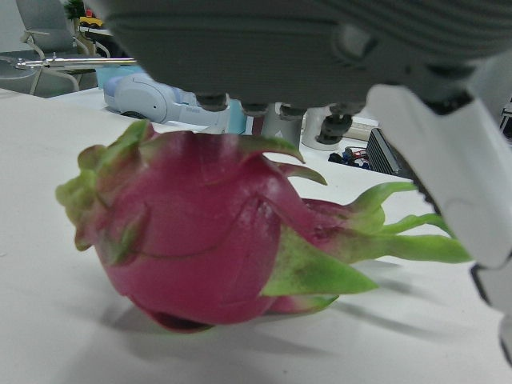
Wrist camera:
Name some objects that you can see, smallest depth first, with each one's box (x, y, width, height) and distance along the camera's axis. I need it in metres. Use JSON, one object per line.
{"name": "pink dragon fruit", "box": [56, 121, 413, 211], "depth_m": 0.156}
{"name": "metal rod", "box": [14, 58, 123, 12], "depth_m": 0.637}

